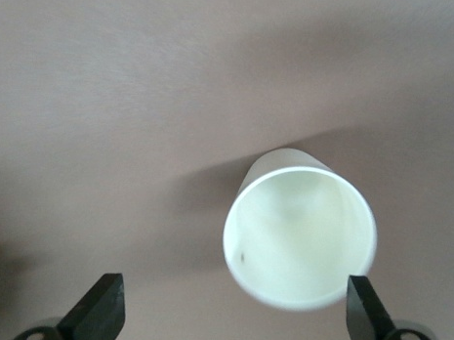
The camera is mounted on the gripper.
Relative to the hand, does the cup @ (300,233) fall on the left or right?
right
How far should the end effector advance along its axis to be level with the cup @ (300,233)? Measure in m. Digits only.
0.090
